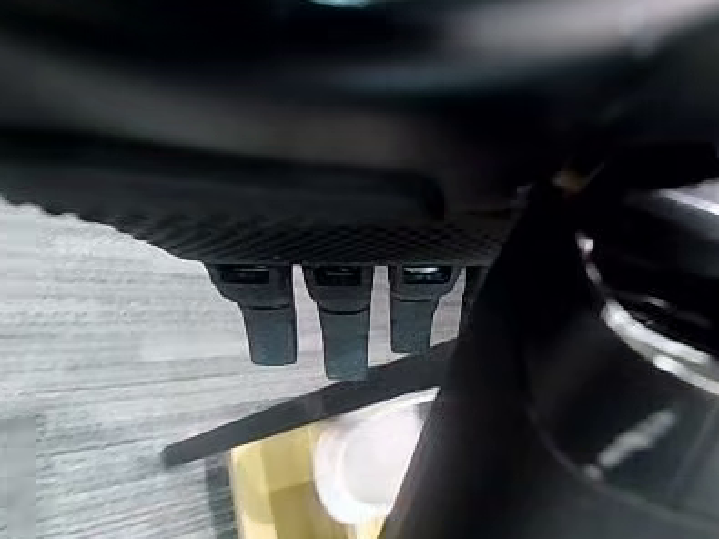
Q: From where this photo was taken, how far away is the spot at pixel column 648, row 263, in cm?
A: About 6.0cm
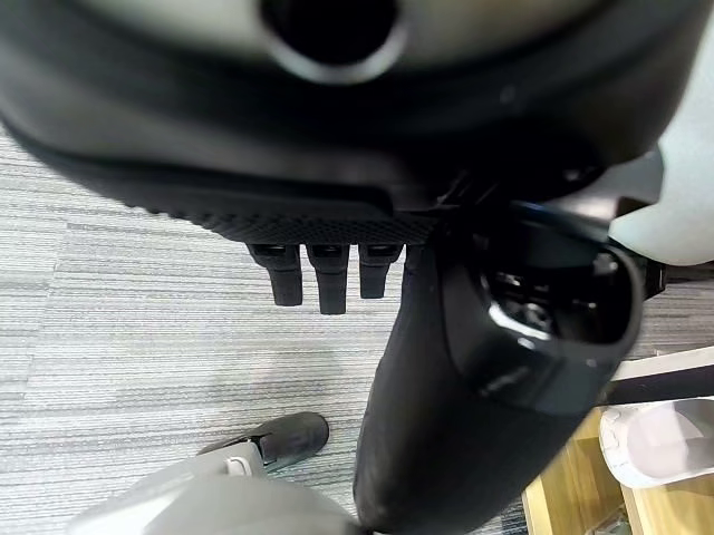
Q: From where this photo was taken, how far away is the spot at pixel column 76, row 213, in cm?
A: About 55.6cm
